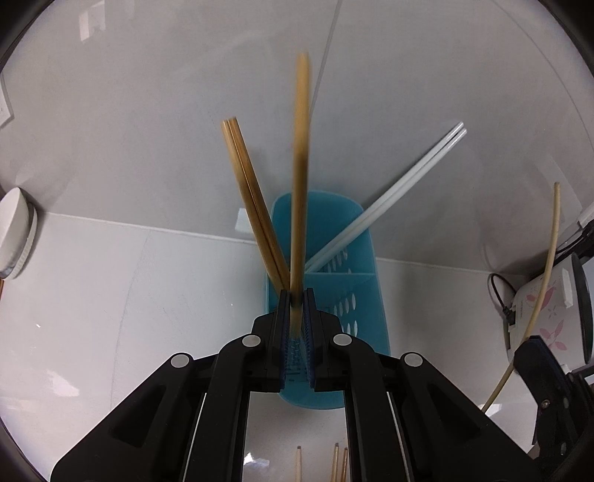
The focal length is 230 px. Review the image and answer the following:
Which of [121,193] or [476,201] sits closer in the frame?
[476,201]

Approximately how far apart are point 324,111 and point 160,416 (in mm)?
174

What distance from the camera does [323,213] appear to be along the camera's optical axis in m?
0.19

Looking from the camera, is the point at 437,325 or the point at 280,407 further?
the point at 437,325

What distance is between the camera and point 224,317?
9.64 inches

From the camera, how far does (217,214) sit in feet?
0.80

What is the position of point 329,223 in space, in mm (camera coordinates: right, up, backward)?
(31, 18, -199)

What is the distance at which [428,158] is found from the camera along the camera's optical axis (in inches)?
5.42

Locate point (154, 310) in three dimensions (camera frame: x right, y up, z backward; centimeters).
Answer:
(-17.0, -8.1, -23.0)

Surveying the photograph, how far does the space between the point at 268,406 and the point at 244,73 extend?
0.30m

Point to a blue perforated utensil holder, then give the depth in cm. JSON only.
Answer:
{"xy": [356, 274], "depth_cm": 16.0}

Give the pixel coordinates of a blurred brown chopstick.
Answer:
(301, 167)

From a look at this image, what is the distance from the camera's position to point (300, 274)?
0.385 ft

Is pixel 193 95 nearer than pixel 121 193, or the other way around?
pixel 193 95

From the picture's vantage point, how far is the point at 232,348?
7.2cm

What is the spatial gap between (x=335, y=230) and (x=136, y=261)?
0.26 metres

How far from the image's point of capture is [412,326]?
271 millimetres

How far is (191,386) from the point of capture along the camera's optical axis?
0.06 metres

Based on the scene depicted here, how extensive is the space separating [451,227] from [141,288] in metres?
0.39
